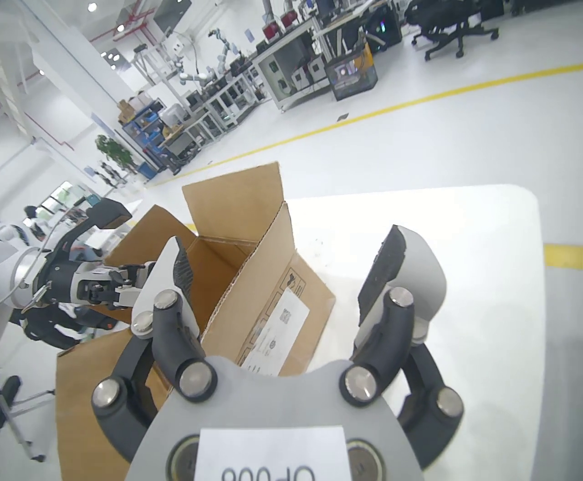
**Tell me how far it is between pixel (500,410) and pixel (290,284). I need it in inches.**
It's about 11 in.

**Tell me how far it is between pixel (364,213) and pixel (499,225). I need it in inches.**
It's about 9 in.

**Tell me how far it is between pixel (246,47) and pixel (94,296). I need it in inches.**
It's about 247 in.

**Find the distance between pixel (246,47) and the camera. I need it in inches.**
It's roughly 188 in from the lens.

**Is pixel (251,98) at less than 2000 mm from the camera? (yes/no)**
no

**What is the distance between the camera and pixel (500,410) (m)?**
It's roughly 0.20 m from the lens.

